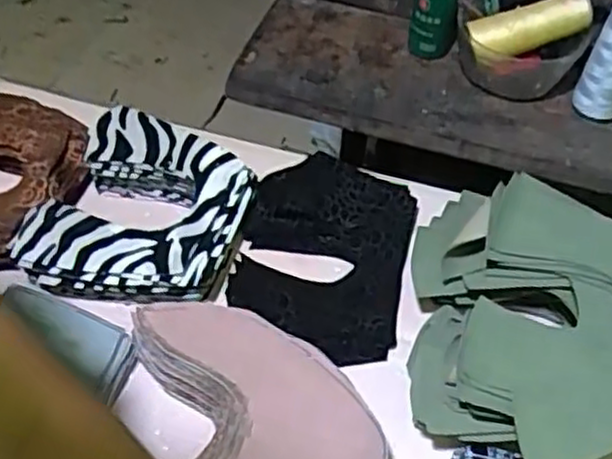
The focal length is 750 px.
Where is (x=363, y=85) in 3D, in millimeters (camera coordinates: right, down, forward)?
(55, -138, 727)

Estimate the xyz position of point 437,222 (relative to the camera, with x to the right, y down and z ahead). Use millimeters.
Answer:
(93, -5, 527)

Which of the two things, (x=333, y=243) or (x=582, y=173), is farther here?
(x=582, y=173)

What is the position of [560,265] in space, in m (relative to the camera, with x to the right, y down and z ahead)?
(0.169, 0.024, 0.494)

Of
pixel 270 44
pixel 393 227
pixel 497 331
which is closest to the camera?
pixel 497 331

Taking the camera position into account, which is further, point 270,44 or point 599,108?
point 270,44

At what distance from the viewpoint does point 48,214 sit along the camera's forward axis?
1.777ft

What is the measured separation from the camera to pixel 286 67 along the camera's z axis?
750mm

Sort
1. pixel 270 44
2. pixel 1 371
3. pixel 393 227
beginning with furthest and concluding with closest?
pixel 270 44, pixel 393 227, pixel 1 371

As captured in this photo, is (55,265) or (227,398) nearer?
(227,398)

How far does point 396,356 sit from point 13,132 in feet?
1.156

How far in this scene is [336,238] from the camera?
1.893 feet

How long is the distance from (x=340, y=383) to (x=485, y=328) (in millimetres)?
94

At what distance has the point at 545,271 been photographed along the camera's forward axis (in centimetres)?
49.7

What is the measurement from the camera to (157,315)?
1.590ft

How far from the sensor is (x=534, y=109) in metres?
0.712

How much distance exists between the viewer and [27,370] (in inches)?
11.83

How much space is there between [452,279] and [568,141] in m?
0.236

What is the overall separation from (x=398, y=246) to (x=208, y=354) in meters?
0.176

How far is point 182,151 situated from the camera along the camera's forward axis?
1.918 ft

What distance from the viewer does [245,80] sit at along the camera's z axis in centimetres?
73.4

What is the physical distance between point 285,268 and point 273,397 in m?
0.135

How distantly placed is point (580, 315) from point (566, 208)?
0.080 metres
